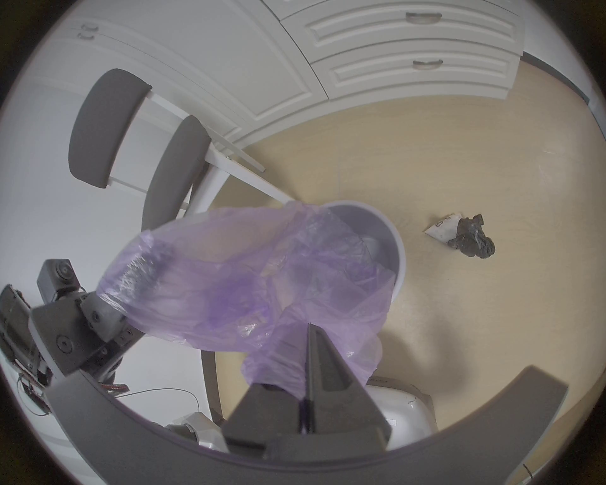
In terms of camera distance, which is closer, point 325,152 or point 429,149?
point 429,149

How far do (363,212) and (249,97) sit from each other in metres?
0.684

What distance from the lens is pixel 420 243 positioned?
0.412 meters

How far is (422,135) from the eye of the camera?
0.427 meters

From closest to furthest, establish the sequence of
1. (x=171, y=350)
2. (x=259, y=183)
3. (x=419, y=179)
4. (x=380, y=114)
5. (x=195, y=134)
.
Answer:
(x=195, y=134)
(x=259, y=183)
(x=419, y=179)
(x=380, y=114)
(x=171, y=350)

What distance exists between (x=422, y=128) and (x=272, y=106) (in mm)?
611

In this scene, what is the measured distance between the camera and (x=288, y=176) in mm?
685

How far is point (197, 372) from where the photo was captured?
2.218ft

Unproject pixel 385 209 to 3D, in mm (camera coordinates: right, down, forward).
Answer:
(258, -105, 474)

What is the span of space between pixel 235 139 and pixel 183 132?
0.570 m

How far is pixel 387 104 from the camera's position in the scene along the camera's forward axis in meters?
0.496

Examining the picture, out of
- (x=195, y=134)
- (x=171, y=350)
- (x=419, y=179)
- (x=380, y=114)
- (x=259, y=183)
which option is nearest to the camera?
(x=195, y=134)

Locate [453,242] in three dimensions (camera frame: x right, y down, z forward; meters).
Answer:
(0.375, 0.000, 0.320)

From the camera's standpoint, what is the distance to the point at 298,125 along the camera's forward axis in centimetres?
70.5

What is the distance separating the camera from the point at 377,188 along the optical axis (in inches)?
19.45

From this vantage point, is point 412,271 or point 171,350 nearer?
point 412,271

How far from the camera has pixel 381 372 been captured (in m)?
0.401

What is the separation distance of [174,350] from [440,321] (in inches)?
44.97

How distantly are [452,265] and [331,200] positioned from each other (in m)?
0.436

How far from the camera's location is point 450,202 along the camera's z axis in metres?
0.375

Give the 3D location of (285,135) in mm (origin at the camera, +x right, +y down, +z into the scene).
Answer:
(-89, -546, 736)

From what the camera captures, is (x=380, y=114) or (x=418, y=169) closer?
(x=418, y=169)

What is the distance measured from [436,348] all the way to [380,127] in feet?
2.514
